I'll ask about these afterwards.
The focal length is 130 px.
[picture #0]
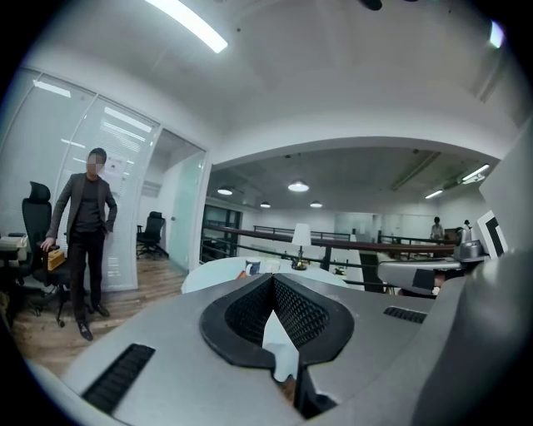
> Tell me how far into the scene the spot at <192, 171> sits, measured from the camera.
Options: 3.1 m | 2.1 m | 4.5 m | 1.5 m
2.1 m
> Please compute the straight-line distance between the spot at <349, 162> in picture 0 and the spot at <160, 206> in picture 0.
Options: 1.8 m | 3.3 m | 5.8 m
5.8 m
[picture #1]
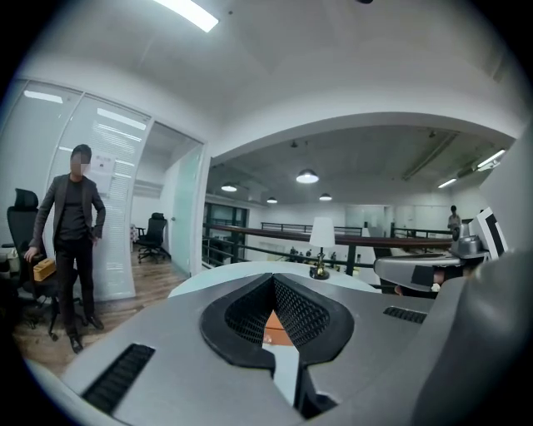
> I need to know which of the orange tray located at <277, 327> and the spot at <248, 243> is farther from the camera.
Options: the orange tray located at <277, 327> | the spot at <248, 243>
the spot at <248, 243>
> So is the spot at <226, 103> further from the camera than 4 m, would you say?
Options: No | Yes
No
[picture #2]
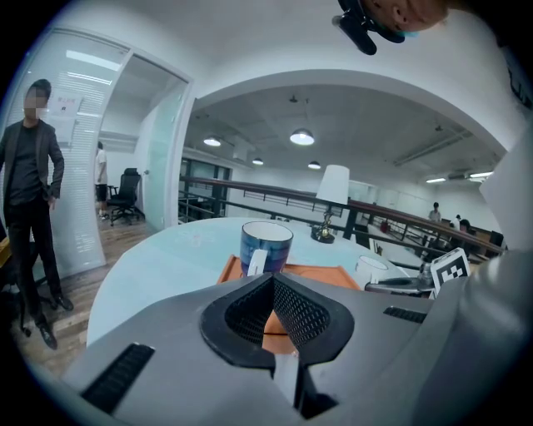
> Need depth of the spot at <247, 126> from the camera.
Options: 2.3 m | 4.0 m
4.0 m
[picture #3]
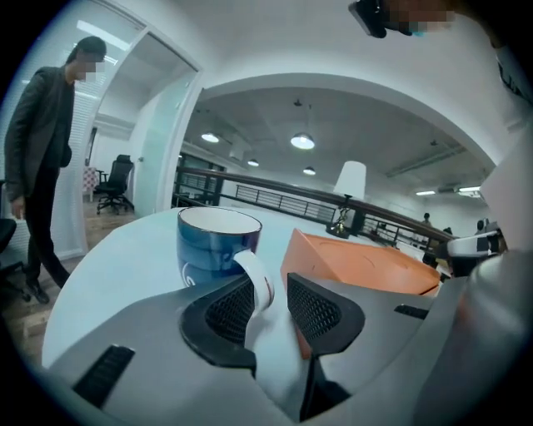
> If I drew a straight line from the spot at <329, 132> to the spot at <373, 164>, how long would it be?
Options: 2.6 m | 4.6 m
2.6 m
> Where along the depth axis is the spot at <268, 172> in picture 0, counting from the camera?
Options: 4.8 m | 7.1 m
4.8 m
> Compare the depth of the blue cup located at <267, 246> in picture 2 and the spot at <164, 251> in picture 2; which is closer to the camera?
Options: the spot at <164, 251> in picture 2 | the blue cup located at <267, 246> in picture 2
the blue cup located at <267, 246> in picture 2
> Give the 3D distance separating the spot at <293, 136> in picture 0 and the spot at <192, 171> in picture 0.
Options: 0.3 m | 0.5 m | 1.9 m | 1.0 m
1.9 m
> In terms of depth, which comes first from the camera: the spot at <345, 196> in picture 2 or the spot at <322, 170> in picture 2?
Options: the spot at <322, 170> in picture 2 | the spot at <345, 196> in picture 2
the spot at <345, 196> in picture 2
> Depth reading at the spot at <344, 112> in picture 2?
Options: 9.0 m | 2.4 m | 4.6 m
2.4 m
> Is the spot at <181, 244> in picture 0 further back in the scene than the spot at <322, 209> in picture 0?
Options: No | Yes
No
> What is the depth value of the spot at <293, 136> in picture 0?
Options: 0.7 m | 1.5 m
1.5 m
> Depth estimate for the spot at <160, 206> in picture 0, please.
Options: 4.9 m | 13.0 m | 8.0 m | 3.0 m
3.0 m
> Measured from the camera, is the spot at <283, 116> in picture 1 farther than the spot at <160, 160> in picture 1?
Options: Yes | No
No
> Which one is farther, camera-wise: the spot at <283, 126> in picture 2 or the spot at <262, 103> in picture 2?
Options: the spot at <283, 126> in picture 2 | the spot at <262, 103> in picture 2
the spot at <283, 126> in picture 2
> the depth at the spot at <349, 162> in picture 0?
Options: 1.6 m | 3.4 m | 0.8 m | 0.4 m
3.4 m
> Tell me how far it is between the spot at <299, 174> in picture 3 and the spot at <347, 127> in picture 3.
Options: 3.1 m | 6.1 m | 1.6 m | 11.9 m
3.1 m
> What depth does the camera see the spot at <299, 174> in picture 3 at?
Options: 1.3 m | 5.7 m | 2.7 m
5.7 m
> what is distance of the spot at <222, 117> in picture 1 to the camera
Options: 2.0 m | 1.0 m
2.0 m
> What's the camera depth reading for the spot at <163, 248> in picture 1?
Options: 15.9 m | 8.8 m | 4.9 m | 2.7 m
2.7 m
